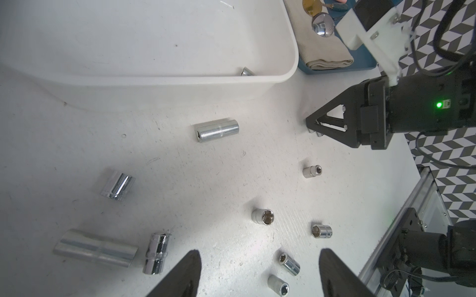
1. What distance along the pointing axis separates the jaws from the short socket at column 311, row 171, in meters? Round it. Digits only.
0.14
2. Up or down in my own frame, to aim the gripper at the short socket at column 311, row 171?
down
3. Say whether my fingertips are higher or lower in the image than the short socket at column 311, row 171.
lower
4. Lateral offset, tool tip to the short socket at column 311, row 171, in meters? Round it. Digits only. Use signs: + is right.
+0.09
